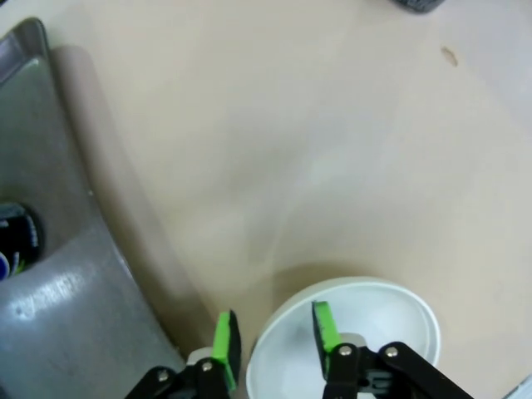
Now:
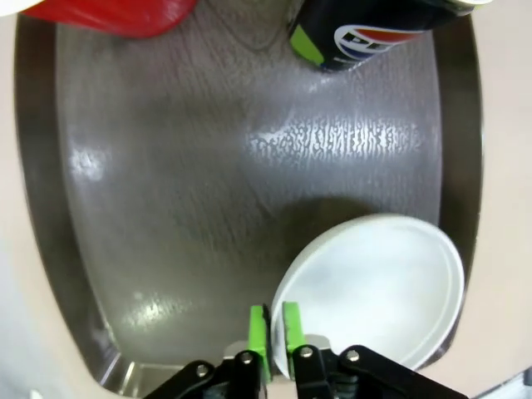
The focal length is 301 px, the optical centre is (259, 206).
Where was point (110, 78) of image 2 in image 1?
out of view
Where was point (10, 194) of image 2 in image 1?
out of view
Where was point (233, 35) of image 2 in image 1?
out of view
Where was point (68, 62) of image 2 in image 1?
out of view
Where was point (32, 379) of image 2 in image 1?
out of view
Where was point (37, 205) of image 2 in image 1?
out of view
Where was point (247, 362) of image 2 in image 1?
on the gripper
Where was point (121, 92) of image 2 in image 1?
out of view
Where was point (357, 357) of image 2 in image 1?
on the gripper
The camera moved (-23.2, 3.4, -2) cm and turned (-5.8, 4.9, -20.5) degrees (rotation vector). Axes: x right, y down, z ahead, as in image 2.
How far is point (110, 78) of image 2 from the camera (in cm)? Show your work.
Match in image 1: out of view, so can't triangulate
Estimated depth ≈ 15.9 cm
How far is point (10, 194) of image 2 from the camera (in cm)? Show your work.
Match in image 1: out of view, so can't triangulate
Estimated depth ≈ 15.8 cm
